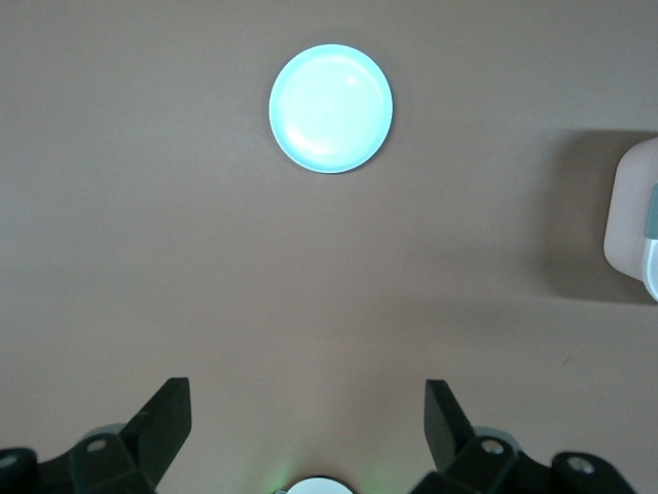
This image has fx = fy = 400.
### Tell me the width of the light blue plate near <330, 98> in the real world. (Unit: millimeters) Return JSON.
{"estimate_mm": 184}

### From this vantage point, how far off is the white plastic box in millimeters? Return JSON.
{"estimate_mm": 523}

